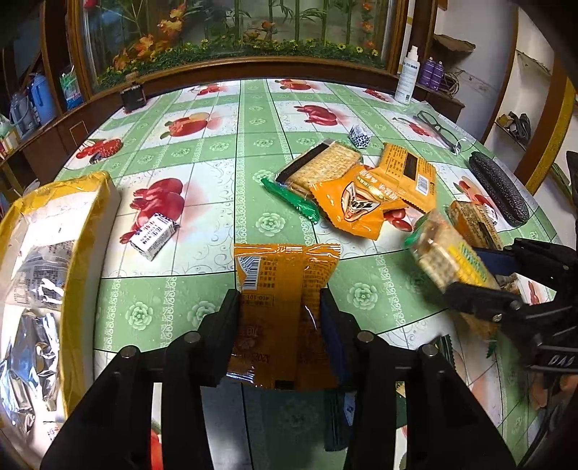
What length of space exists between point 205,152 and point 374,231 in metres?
0.20

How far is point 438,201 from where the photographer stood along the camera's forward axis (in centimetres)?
20.4

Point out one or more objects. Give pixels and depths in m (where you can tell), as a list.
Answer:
- box [54,231]
- glasses case [500,188]
- tablecloth [217,152]: 0.235 m
- cabinet ledge [253,69]: 0.887 m
- orange packet [282,289]: 0.111 m

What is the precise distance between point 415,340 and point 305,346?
0.266 ft

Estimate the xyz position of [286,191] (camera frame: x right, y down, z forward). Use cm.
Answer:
(0.7, -3.8, 17.9)

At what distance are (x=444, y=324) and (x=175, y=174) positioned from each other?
0.920 ft

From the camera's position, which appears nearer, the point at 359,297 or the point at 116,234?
the point at 359,297

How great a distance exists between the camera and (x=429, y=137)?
31.9cm

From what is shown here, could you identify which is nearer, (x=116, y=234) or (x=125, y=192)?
(x=116, y=234)

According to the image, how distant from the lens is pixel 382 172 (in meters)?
0.19

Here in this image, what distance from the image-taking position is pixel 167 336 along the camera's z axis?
4.59 inches

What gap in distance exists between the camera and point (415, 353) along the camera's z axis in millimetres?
66

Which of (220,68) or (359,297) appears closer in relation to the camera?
(359,297)

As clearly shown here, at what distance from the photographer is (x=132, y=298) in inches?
5.10

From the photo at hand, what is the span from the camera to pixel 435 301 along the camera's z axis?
13.3 centimetres

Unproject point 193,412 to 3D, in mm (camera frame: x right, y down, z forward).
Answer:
(-23, 47, 43)

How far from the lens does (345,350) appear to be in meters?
0.07

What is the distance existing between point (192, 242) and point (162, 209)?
0.05 m
